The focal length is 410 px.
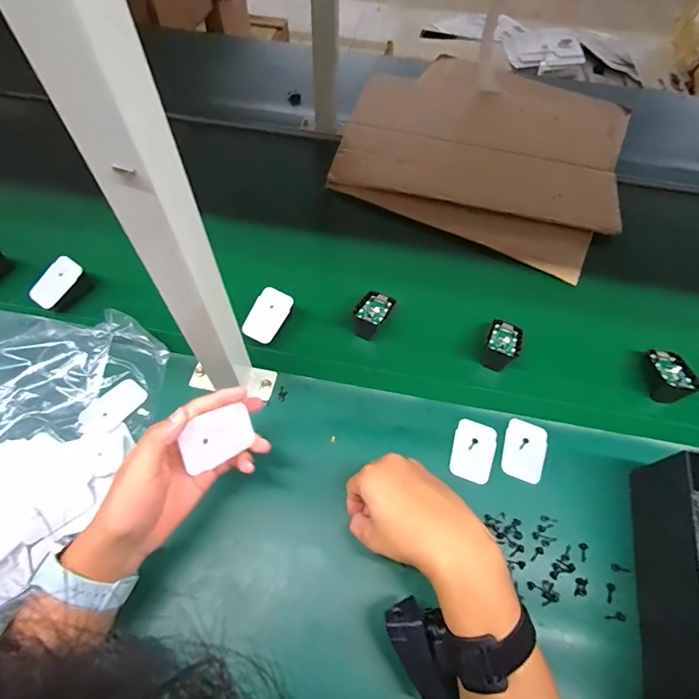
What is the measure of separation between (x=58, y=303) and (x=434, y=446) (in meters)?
0.508

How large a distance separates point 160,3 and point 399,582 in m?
1.512

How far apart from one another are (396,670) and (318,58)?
795mm

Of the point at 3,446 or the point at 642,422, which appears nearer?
the point at 3,446

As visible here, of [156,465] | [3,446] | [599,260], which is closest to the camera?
[156,465]

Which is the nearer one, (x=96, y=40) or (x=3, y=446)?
(x=96, y=40)

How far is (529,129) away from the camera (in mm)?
783

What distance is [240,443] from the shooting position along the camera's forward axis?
371 mm

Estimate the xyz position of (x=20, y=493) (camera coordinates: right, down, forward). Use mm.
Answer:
(-336, 148, 423)

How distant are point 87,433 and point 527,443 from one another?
0.494m

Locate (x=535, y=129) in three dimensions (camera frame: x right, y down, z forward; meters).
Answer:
(0.350, -0.415, 0.779)

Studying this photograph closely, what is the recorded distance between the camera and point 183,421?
1.073 ft

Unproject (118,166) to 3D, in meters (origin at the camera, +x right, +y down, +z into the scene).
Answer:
(-0.131, -0.103, 0.234)

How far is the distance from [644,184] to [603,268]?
0.203m

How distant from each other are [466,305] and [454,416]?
189mm

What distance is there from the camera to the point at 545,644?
0.375 m

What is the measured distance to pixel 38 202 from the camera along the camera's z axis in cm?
118.4

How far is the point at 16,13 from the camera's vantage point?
0.584ft

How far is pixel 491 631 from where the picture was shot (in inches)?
11.45

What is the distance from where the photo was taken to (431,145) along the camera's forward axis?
0.708 m

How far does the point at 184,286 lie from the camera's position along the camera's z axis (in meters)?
0.335

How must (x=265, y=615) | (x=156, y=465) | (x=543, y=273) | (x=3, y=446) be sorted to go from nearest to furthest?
(x=156, y=465) → (x=265, y=615) → (x=3, y=446) → (x=543, y=273)

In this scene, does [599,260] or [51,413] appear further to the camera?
[599,260]
